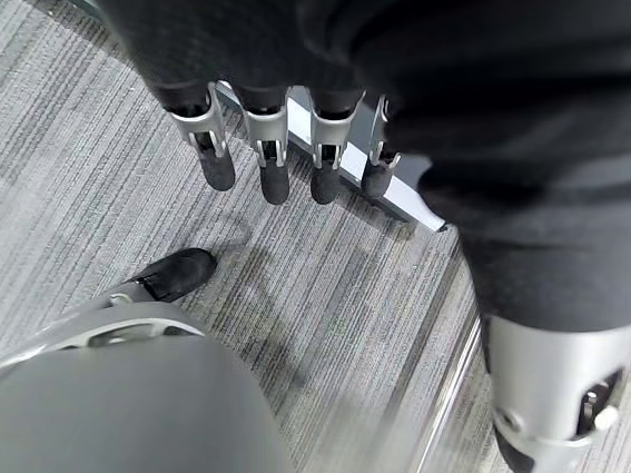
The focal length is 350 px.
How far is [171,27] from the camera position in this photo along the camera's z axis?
71mm

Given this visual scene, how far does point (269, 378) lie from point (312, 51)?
573 millimetres

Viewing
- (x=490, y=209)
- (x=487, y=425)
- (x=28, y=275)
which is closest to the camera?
(x=490, y=209)

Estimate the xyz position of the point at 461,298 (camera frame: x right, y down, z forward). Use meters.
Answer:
(0.283, 0.122, 0.673)

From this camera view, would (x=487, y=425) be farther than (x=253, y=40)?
Yes

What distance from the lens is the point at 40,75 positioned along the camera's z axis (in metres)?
0.51

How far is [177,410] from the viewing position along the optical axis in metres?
0.13

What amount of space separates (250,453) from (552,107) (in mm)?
134

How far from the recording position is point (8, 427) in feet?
0.36

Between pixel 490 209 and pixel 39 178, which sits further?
pixel 39 178

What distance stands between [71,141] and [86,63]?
0.12 meters

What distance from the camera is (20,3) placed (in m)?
0.51

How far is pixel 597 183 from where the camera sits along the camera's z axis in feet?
0.16

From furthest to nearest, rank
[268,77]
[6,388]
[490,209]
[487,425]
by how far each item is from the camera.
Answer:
[487,425] > [6,388] > [268,77] > [490,209]

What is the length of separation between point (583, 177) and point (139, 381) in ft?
0.53

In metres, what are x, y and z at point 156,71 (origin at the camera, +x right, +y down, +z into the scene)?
(-0.037, -0.038, 0.084)

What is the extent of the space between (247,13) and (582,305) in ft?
0.26

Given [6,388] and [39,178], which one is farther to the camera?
[39,178]

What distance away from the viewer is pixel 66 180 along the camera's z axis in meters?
0.51

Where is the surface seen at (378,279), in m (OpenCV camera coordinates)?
(0.116, 0.080, 0.631)

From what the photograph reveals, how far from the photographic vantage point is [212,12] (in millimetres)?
67

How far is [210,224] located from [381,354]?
0.38m

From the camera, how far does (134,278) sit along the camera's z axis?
0.50 m
